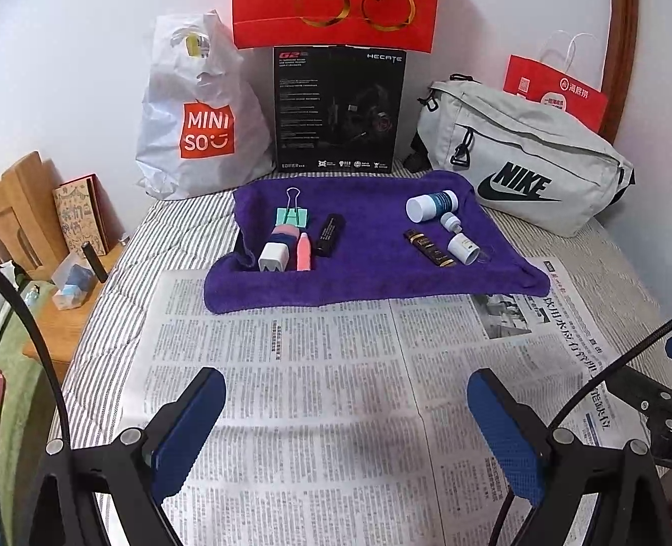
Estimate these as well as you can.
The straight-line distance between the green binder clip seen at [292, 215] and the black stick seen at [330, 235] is 65 millimetres.
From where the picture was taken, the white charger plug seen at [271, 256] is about 332 millimetres away.
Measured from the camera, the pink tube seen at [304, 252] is 357 millimetres away.
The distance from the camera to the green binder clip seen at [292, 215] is 407 millimetres.
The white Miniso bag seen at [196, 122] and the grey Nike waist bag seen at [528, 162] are 511 millimetres apart.
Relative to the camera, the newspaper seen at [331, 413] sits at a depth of 231 millimetres.
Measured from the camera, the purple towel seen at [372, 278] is 307 millimetres away.
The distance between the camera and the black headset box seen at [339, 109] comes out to 462 millimetres.
